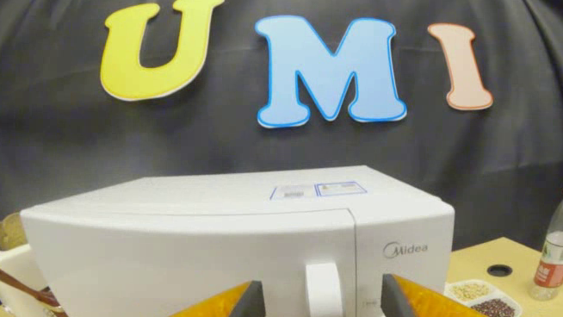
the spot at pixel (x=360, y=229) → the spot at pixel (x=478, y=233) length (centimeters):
68.5
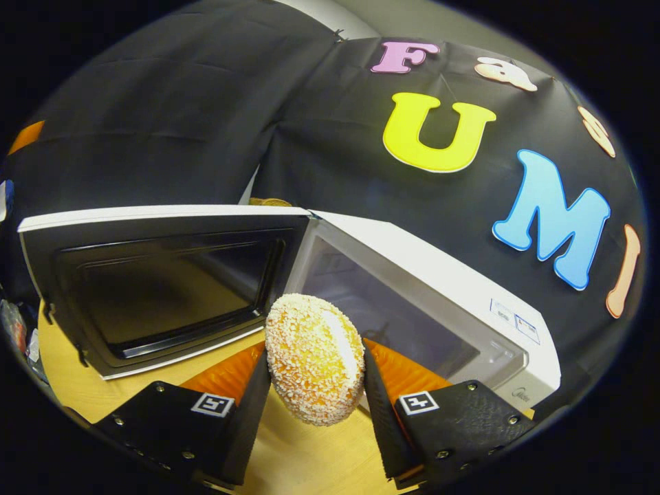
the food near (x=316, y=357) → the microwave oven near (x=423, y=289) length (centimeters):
12.8
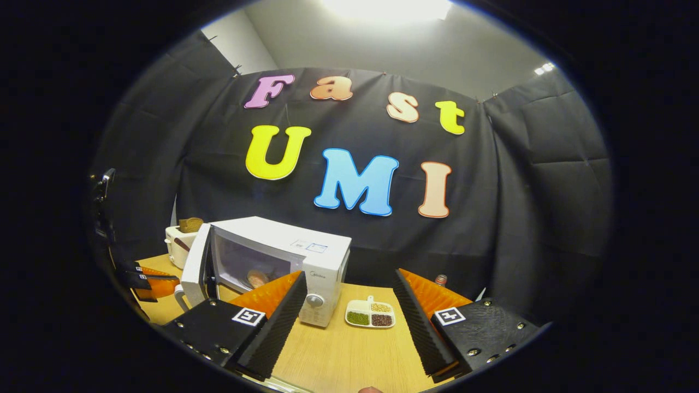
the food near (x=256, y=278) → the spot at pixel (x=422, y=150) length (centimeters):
90.4
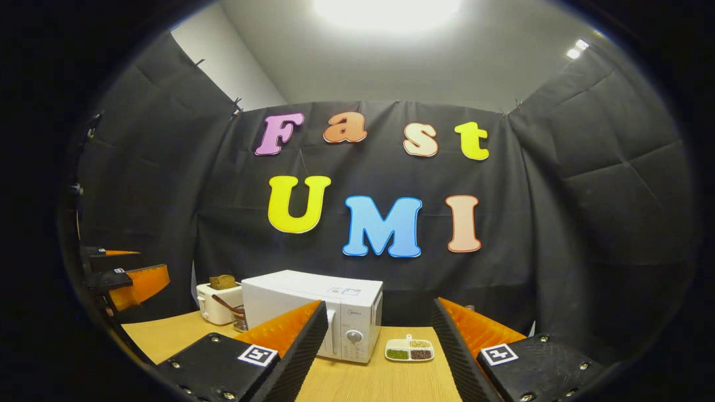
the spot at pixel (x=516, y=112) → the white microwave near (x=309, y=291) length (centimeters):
143.2
